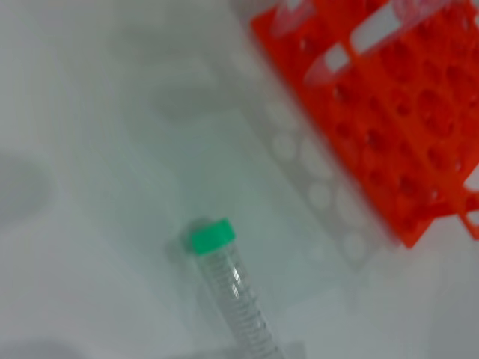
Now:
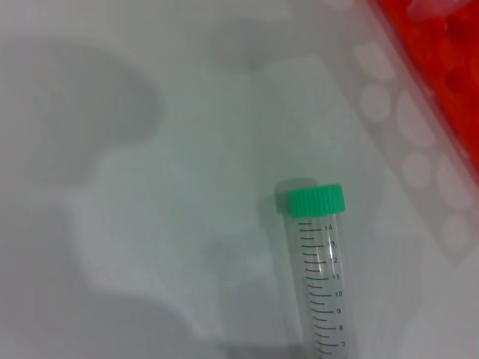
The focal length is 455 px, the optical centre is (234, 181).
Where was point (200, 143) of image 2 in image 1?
[148, 172]
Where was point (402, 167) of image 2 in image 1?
[307, 195]
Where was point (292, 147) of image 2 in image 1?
[220, 177]
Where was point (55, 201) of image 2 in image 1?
[34, 214]
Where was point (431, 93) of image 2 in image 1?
[327, 140]
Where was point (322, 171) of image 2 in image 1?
[244, 196]
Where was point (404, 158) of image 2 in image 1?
[309, 188]
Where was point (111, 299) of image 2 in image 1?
[76, 291]
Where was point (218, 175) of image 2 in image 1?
[162, 197]
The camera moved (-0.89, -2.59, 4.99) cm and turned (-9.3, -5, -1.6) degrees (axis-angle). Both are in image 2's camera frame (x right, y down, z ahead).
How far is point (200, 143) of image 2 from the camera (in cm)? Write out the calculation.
Same point in image 1: (148, 172)
Lens distortion: small
Without the rotation = (148, 172) rotated by (9.3, 5, 1.6) degrees = (189, 96)
Parallax in y = 96 − 143 = -47 px
Pixels from centre = 96 − 181 = -85 px
Depth = (focal length × move down − pixels from centre × move ahead) ÷ parallax = (455 × (-2.59) − (-85) × 4.99) ÷ (-47) = (-1178.45 − (-424.15)) ÷ (-47) = -754.3 ÷ (-47) = 16.0 cm
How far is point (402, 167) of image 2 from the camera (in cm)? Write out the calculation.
Same point in image 1: (307, 195)
Lens distortion: small
Without the rotation = (307, 195) rotated by (9.3, 5, 1.6) degrees = (350, 123)
Parallax in x = 350 − 402 = -52 px
Pixels from centre = 350 − 234 = 116 px
Depth = (focal length × move right − pixels from centre × move ahead) ÷ parallax = (455 × (-0.89) − 116 × 4.99) ÷ (-52) = (-404.95 − 578.84) ÷ (-52) = -983.79 ÷ (-52) = 18.9 cm
